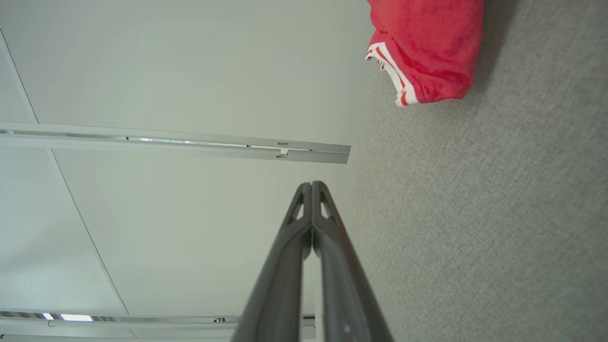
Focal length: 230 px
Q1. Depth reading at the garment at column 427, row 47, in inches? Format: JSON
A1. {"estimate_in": 6.1}

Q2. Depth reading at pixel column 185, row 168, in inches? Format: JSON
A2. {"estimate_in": 32.7}

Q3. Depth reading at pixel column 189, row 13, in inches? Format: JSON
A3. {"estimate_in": 23.6}

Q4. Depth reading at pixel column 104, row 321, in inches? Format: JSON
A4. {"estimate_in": 48.7}

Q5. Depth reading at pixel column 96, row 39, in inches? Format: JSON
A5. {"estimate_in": 24.2}

